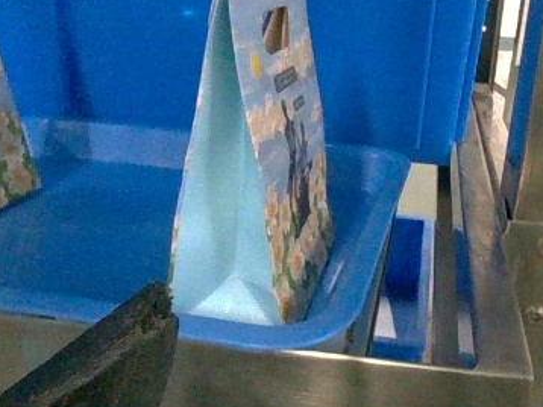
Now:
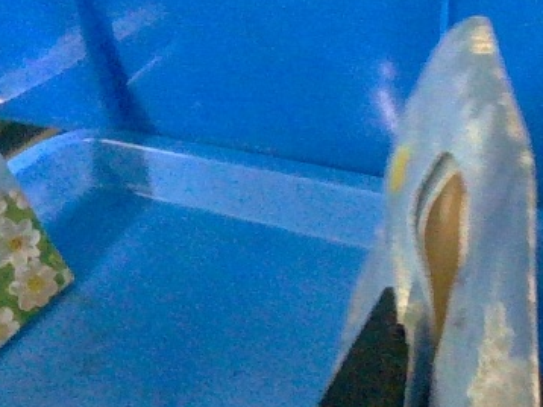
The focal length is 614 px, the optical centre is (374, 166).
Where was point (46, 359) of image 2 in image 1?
[29, 216]
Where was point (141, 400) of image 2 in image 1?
[100, 232]
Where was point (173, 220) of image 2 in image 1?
[109, 167]
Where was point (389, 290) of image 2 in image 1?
on the gripper
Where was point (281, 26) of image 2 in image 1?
[198, 31]
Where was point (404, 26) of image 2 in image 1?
hidden
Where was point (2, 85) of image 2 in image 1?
out of view
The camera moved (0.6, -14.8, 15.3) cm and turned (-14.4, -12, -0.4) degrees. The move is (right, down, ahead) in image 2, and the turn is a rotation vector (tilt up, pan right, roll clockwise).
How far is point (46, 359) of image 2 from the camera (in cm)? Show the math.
In image 1: (29, 216)
Lens distortion: small
With the camera's turn undone = (29, 216) rotated by (14.4, 12, 0.4) degrees = (180, 61)
Shift in y = 61 − 359 = -298 px
Pixels from centre = 61 − 166 = -105 px
Depth = (focal length × move down − pixels from centre × move ahead) ÷ shift = (614 × (-14.8) − (-105) × 15.3) ÷ (-298) = (-9087.2 − (-1606.5)) ÷ (-298) = -7480.7 ÷ (-298) = 25.1 cm
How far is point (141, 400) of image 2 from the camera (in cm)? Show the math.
In image 1: (100, 232)
Lens distortion: small
With the camera's turn undone = (100, 232) rotated by (14.4, 12, 0.4) degrees = (243, 76)
Shift in y = 76 − 400 = -324 px
Pixels from centre = 76 − 166 = -90 px
Depth = (focal length × move down − pixels from centre × move ahead) ÷ shift = (614 × (-14.8) − (-90) × 15.3) ÷ (-324) = (-9087.2 − (-1377)) ÷ (-324) = -7710.2 ÷ (-324) = 23.8 cm
